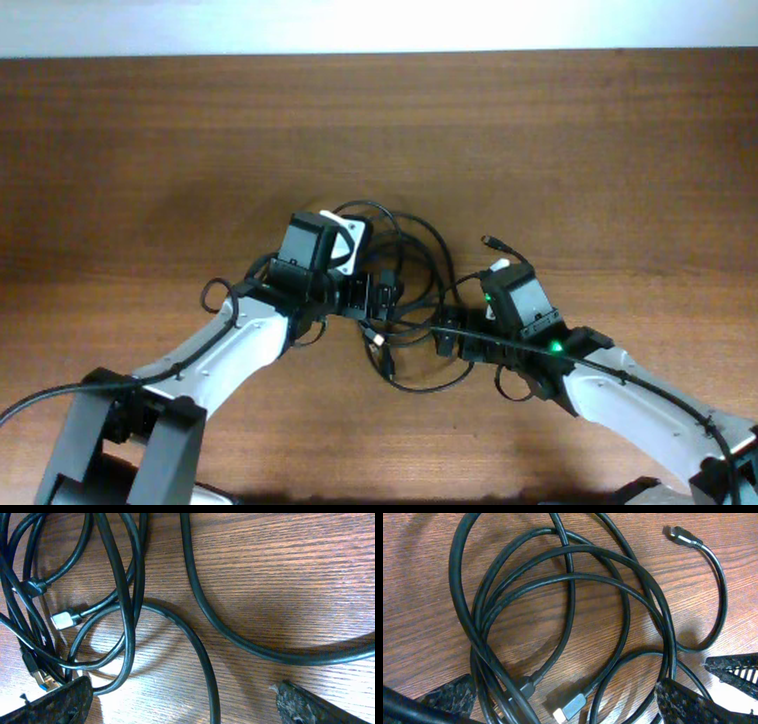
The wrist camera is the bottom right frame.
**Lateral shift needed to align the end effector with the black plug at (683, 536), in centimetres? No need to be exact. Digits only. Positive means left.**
-12

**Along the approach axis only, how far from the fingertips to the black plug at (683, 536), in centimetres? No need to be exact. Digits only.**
15

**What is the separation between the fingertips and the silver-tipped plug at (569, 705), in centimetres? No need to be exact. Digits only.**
5

